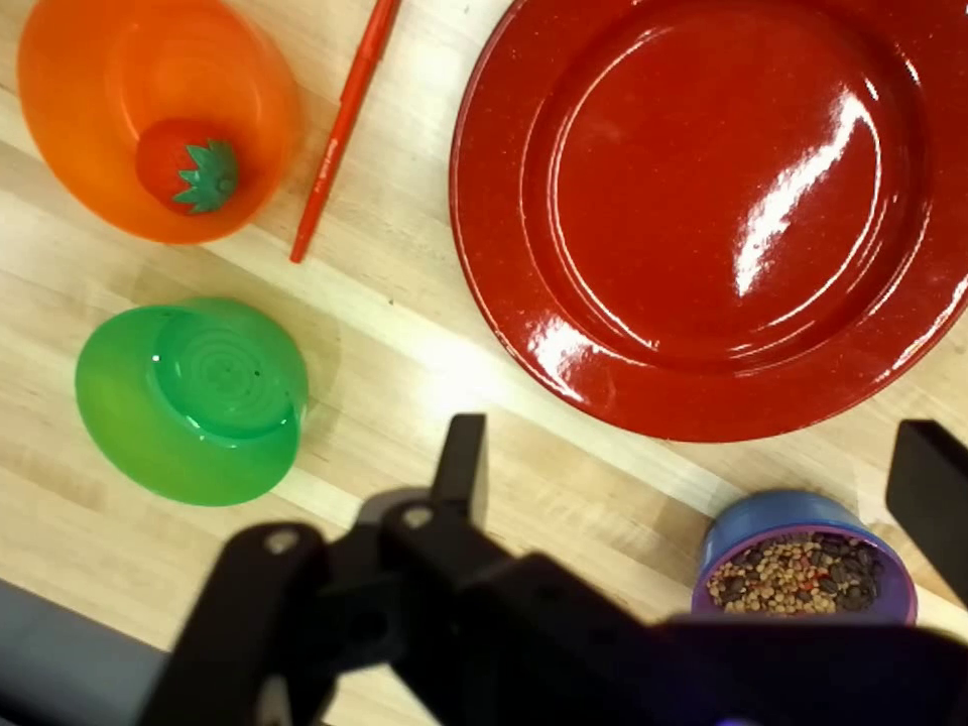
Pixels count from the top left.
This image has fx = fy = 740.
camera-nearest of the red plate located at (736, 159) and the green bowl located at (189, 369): the red plate
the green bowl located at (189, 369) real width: 11.8 centimeters
